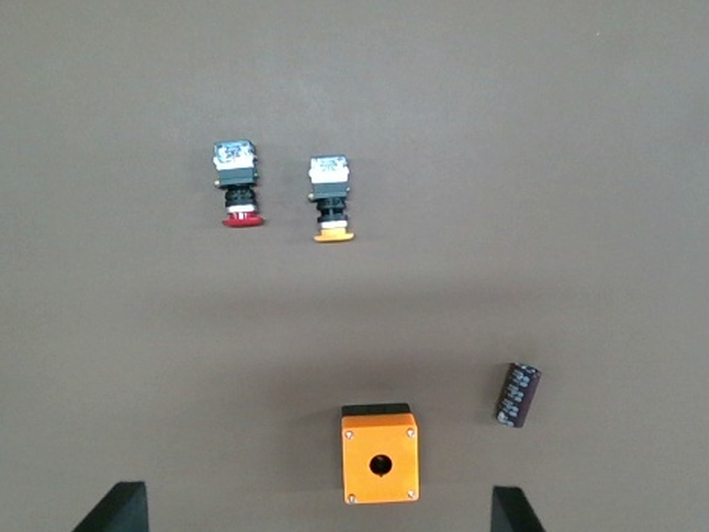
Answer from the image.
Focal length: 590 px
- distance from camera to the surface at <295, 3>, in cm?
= 56.1
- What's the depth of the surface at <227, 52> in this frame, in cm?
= 56.4
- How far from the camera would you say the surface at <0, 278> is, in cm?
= 58.5
